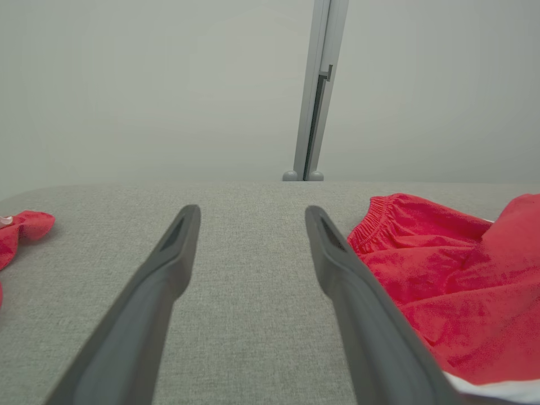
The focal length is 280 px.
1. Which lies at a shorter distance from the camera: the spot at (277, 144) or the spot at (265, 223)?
The spot at (265, 223)
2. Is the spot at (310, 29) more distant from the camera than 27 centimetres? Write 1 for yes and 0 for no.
1
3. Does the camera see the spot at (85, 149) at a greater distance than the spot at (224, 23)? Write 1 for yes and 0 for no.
1
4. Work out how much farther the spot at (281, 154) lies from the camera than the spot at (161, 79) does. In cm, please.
Around 12.1 centimetres
